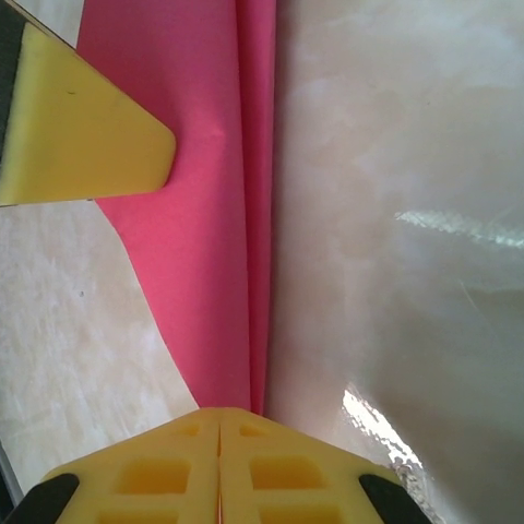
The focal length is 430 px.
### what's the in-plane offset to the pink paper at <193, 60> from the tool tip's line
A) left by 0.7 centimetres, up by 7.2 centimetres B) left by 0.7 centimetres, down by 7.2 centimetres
A

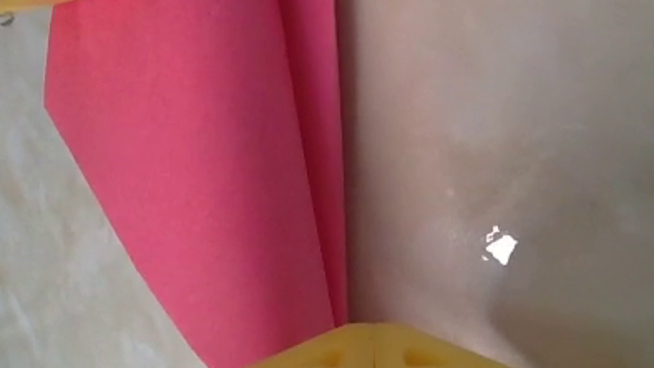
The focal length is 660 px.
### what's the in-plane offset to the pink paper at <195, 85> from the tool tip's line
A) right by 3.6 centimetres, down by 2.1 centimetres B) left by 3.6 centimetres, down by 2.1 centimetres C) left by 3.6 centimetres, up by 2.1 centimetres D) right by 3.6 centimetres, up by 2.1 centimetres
C

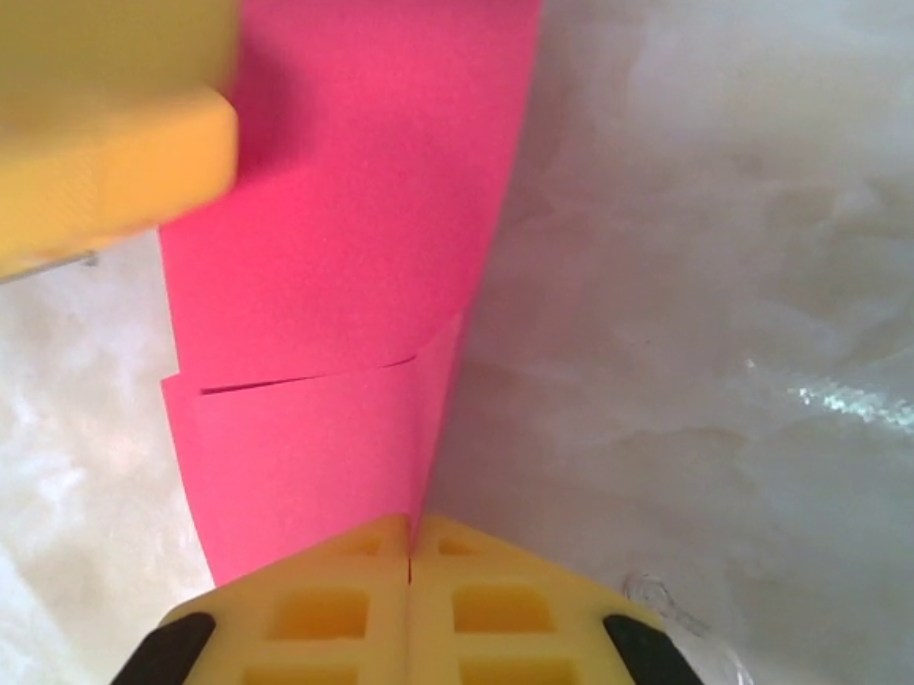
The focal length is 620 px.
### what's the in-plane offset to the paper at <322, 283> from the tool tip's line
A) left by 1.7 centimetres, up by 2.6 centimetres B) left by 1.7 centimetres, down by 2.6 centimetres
A

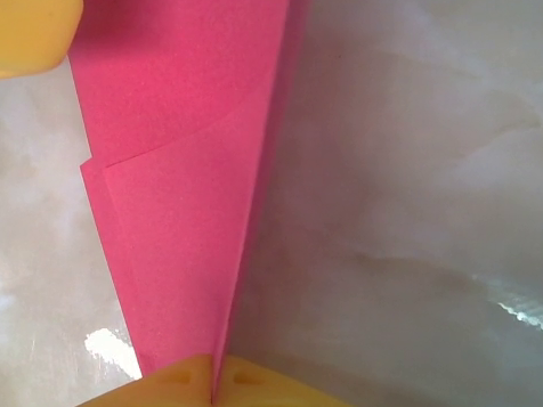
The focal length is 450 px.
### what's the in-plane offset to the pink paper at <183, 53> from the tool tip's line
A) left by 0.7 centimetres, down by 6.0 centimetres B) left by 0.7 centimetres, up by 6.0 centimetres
B

